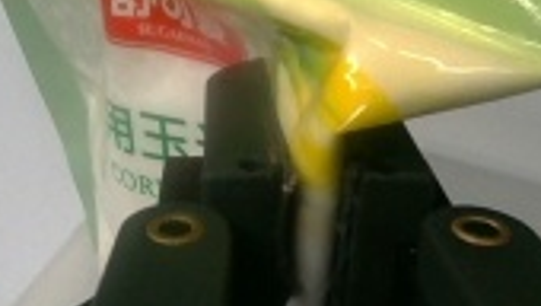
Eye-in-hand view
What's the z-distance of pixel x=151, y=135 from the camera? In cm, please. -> 13.6 centimetres
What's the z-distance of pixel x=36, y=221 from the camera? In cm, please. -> 29.3 centimetres
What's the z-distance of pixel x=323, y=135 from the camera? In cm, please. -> 8.7 centimetres
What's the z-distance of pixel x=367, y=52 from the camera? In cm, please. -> 8.3 centimetres
